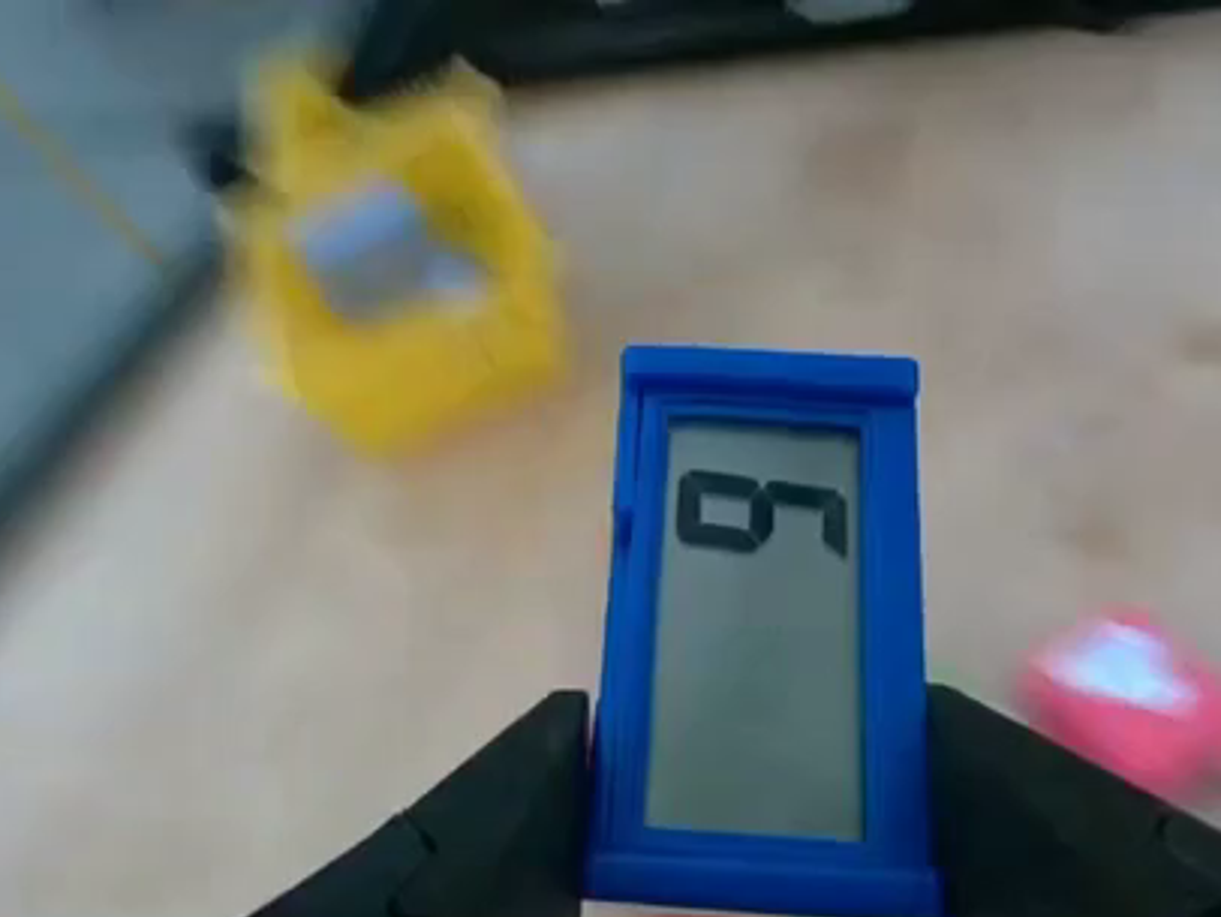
Q: how long is the blue-framed rectangle
In cm, please.
A: 5.9 centimetres.
Q: Range to the yellow bin, in cm?
A: 36.5 centimetres.
Q: Does the blue-framed rectangle measure wider than 1 centimetre across? True or false?
A: True.
Q: Guess how far the blue-framed rectangle is from the lens. In cm, please.
A: 8.8 centimetres.
Q: How far from the camera would you say the red block near (1129, 702) is, in cm?
A: 21.4 centimetres.
